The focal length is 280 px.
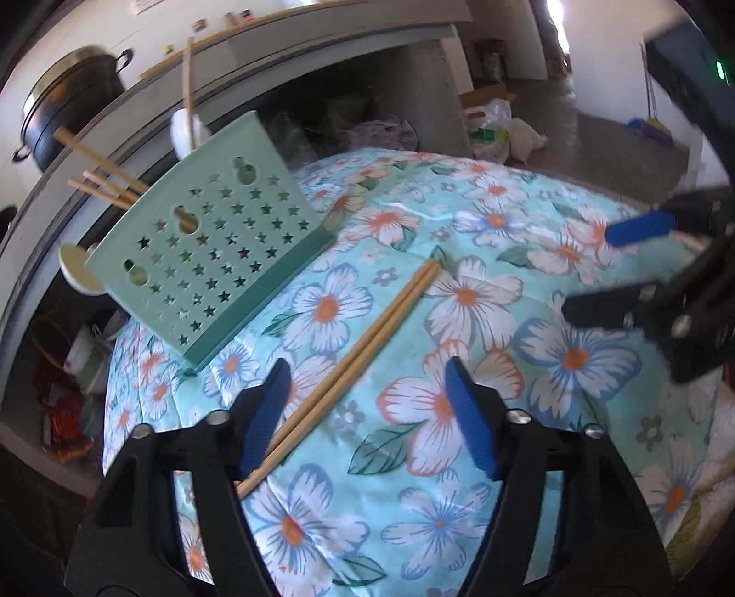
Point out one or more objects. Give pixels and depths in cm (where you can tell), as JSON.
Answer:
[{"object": "dark pot", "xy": [69, 101]}, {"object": "flowered tablecloth", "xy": [455, 511], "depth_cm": 8.6}]

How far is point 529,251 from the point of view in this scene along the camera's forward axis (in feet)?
0.56

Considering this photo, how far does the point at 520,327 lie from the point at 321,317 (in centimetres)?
12.5

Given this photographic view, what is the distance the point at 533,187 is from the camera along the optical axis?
0.23m

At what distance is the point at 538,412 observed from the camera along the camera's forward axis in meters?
0.10

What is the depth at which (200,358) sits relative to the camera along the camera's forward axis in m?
0.21

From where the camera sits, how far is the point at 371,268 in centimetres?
20.6

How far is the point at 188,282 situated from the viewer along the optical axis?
7.55 inches

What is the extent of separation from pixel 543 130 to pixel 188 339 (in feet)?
7.31

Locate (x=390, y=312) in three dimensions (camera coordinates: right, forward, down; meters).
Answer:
(0.012, 0.169, 0.012)

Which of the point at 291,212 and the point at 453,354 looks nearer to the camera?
the point at 453,354

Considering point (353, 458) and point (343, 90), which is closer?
point (353, 458)

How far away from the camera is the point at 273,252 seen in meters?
0.23

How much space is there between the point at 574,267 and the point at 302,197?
22.0cm

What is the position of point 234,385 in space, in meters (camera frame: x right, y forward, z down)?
(-0.099, 0.181, 0.068)

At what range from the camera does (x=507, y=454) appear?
62 mm

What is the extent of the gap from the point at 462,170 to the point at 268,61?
0.32 meters

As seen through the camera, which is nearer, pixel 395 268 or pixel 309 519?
pixel 309 519
